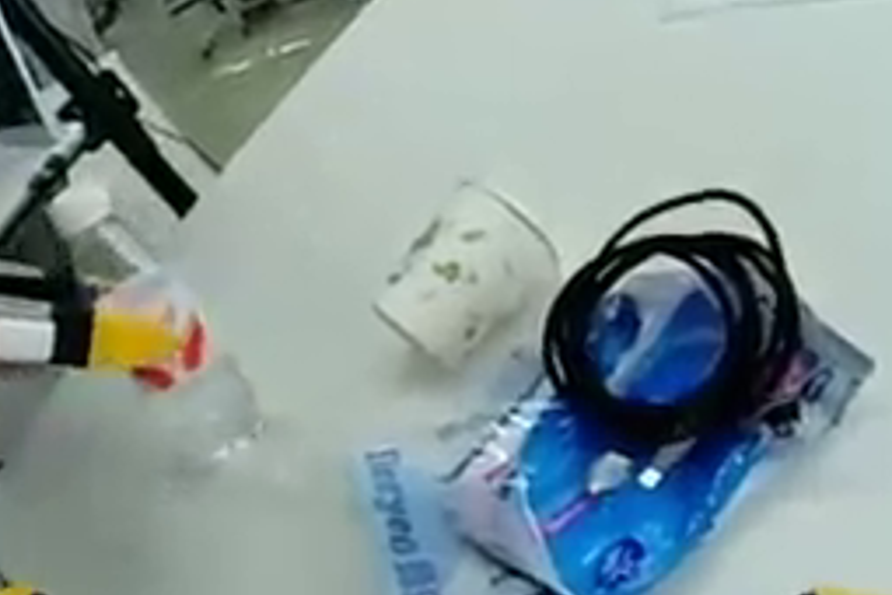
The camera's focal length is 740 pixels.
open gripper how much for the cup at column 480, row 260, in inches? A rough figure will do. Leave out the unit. 2
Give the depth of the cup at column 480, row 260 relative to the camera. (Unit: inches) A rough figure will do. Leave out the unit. 14
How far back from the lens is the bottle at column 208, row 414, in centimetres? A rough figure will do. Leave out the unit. 40
